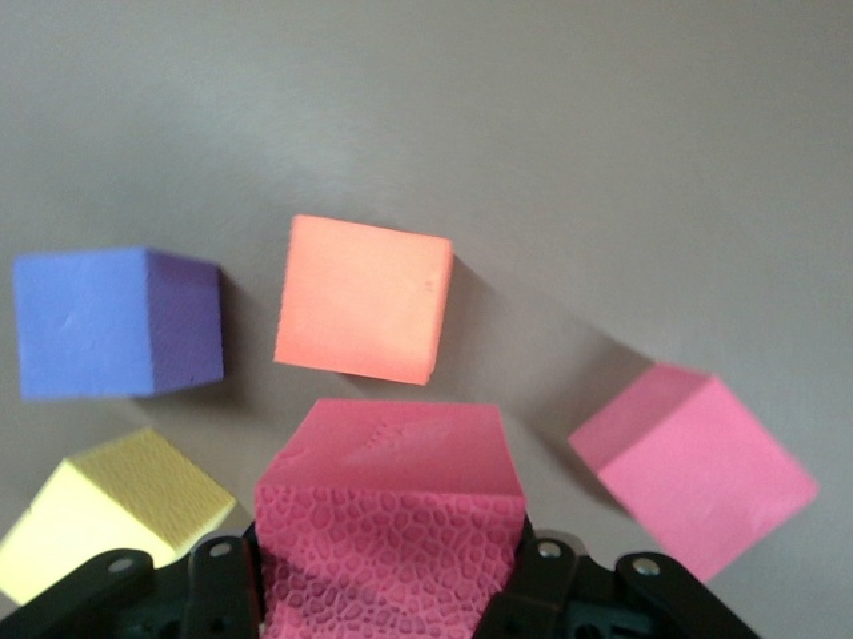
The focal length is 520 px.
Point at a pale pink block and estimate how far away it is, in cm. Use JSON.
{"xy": [680, 451], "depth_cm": 19.7}
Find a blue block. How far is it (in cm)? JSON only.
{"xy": [116, 322], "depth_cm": 21.1}
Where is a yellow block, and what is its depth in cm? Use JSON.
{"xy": [131, 493], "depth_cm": 22.4}
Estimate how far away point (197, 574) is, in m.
0.104
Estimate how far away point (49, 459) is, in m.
0.279
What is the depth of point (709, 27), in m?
0.249
